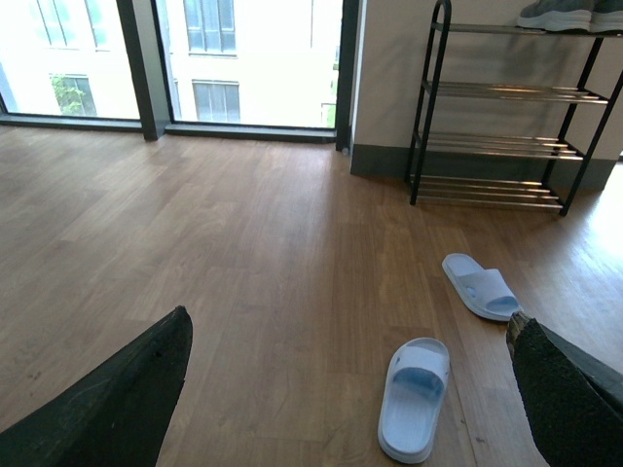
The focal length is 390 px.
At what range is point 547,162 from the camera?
130.4 cm

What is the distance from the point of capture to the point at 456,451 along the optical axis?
583 mm

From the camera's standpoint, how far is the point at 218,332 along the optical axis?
2.503 ft

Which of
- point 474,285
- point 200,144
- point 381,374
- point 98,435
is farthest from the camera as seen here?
point 200,144

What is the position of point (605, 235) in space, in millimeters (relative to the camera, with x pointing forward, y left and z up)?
(1075, -823, 9)

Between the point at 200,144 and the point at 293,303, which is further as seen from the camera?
the point at 200,144

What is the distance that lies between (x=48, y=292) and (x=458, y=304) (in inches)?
35.63

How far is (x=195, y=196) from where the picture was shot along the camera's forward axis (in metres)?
1.243

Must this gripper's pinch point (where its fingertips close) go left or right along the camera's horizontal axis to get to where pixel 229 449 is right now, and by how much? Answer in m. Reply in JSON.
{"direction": "left", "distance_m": 0.131}

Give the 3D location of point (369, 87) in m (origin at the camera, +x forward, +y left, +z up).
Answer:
(1.223, -0.184, 0.480)

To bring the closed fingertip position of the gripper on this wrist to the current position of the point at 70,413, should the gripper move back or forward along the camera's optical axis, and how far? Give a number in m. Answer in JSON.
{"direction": "back", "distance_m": 0.038}

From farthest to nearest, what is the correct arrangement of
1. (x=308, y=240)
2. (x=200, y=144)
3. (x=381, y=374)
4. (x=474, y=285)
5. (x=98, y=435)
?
(x=200, y=144) > (x=308, y=240) > (x=474, y=285) > (x=381, y=374) > (x=98, y=435)

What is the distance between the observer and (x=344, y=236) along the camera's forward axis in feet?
3.469

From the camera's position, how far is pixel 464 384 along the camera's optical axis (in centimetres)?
67.6

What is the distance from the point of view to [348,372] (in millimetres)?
694

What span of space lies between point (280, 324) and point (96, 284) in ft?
1.451

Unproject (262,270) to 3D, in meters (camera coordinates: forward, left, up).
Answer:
(0.929, 0.116, -0.076)

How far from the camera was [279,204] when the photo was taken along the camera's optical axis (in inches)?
47.38

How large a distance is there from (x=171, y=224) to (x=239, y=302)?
400 mm

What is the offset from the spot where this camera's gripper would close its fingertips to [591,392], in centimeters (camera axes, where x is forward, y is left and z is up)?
(-3.0, -4.4, -0.7)

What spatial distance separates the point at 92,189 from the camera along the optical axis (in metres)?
1.268

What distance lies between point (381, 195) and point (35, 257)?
0.985 m

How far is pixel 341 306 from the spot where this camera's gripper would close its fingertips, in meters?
0.741

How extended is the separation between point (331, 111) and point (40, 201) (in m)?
1.241

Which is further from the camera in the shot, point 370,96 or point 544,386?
point 370,96

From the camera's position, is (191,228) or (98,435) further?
(191,228)

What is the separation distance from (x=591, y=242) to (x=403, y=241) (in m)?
0.514
